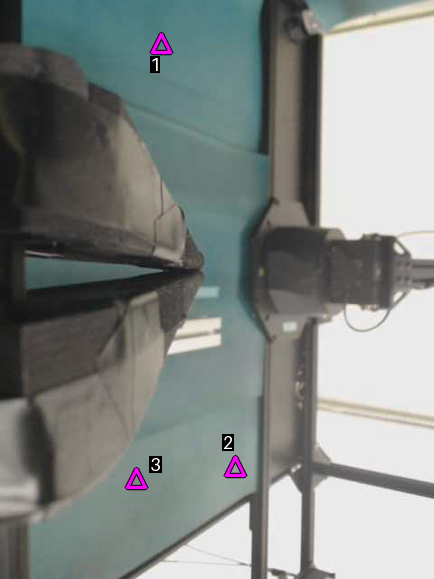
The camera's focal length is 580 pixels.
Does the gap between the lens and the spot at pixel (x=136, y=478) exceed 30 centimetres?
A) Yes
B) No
A) Yes
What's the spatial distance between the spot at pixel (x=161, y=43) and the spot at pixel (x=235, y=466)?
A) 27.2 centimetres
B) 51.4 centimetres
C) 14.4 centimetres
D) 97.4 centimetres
B) 51.4 centimetres
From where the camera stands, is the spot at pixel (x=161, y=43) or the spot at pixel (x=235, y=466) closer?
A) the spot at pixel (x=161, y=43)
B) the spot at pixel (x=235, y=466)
A) the spot at pixel (x=161, y=43)
